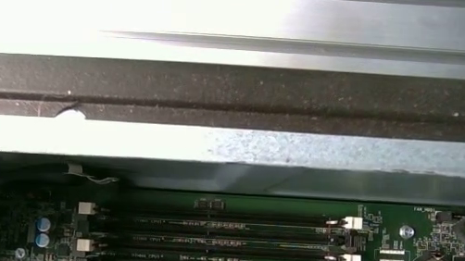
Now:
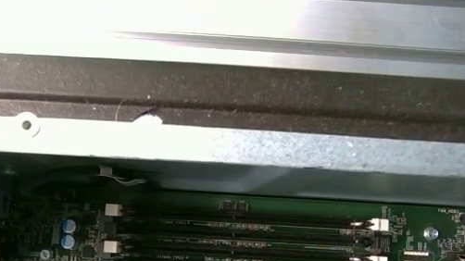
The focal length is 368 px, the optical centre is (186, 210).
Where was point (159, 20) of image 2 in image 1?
[138, 19]
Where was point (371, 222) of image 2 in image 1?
[345, 221]
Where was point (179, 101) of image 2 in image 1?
[100, 96]
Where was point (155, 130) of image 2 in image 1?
[77, 126]
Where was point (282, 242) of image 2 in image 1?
[258, 241]
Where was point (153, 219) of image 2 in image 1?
[128, 218]
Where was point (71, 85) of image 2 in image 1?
out of view
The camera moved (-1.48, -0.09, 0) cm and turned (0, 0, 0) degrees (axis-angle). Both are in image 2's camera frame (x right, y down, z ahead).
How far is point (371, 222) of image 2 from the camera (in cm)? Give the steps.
Same point in image 1: (345, 221)
Lens distortion: small
Corrected for the turn = (345, 221) rotated by (0, 0, 0) degrees = (345, 221)
Disparity in x = 345 - 371 = -26 px
Pixels from centre = 345 - 186 = 159 px
Depth = (focal length * move right - pixels from centre * move ahead) / disparity = (368 * (-1.48) - 159 * 0) / (-26) = (-544.64 - 0) / (-26) = -544.64 / (-26) = 20.9 cm
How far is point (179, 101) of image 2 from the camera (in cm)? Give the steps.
Same point in image 1: (100, 96)
Lens distortion: small
Corrected for the turn = (100, 96) rotated by (0, 0, 0) degrees = (100, 96)
Disparity in x = 100 - 179 = -79 px
Pixels from centre = 100 - 186 = -86 px
Depth = (focal length * move right - pixels from centre * move ahead) / disparity = (368 * (-1.48) - (-86) * 0) / (-79) = (-544.64 - 0) / (-79) = -544.64 / (-79) = 6.9 cm
